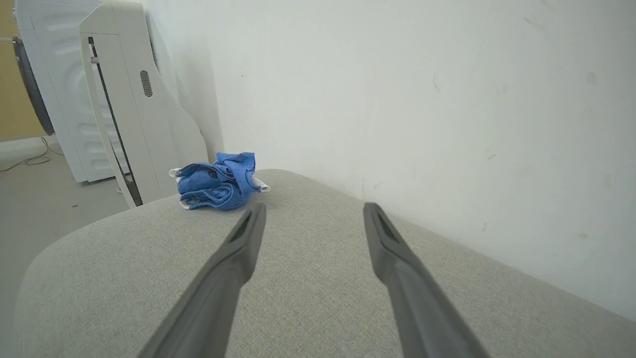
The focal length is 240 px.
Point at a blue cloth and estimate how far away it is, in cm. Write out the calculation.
Location: (215, 185)
Edge pixels: (214, 162), (222, 210)
Size in the image = sqrt((222 - 214)**2 + (210 - 162)**2) = 49 px
True size ~ 8.3 cm
Depth = focal length * true size / size in the image = 240 * 8.3 / 49 = 40.7 cm
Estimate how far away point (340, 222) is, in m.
0.409
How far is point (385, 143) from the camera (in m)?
0.540
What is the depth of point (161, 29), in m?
1.244
